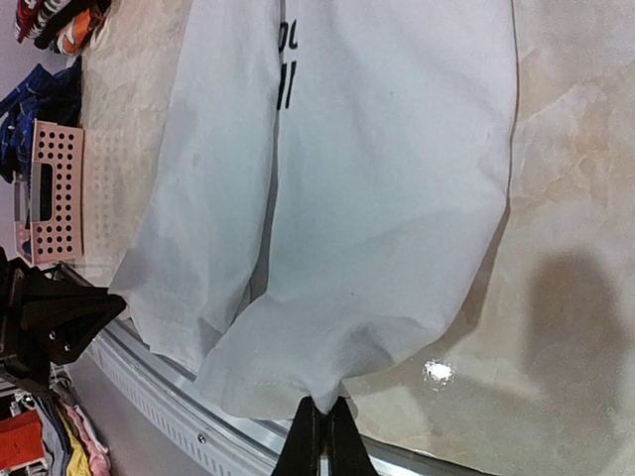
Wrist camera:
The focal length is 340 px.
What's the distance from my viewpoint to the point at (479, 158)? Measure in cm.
12.6

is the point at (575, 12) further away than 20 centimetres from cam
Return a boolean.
false

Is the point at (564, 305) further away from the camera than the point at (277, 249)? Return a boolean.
false

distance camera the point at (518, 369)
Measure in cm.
12.8

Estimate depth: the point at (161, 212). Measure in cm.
23.8

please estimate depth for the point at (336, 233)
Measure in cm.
16.6

